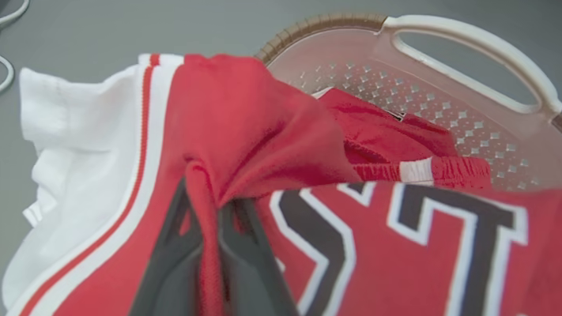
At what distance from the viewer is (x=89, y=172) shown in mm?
123

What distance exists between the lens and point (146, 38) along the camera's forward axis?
1.526ft

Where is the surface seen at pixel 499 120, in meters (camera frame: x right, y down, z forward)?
(0.143, -0.025, 0.274)

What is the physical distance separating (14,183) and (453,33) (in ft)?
1.585

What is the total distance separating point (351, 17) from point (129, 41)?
1.036 ft

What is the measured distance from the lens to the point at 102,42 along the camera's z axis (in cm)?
47.1

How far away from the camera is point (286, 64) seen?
0.942ft

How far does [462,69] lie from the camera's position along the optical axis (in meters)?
0.411

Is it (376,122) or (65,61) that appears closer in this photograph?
(376,122)

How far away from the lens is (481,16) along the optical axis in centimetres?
42.2

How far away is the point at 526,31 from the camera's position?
409 mm

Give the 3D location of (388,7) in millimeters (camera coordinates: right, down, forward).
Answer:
(116, -165, 438)

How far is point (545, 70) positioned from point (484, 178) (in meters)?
0.168

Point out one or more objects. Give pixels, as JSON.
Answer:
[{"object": "red jersey", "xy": [430, 283]}, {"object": "basket", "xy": [470, 52]}]

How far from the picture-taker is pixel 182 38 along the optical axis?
45.9 cm

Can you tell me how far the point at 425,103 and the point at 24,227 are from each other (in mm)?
445
